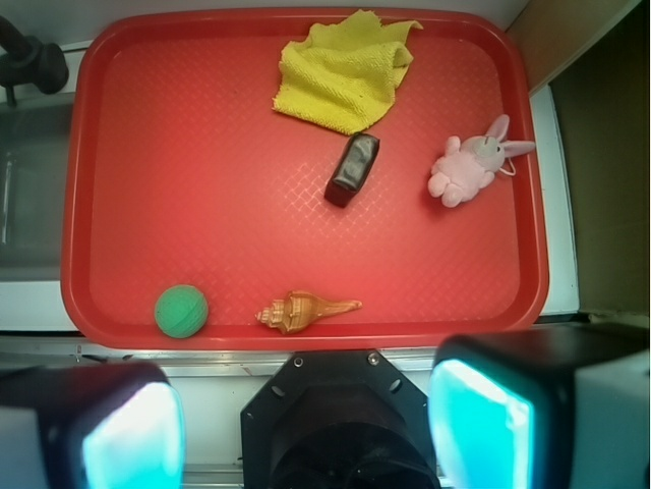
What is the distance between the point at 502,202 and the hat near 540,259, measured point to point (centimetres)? Not visible.
Next, the distance between the bunny near 470,168 and the point at 475,25. (Unit: centimetres) 15.3
Tell me how far into the scene the point at 468,118 sits, measured from the camera. (Unit: centimetres) 30.4
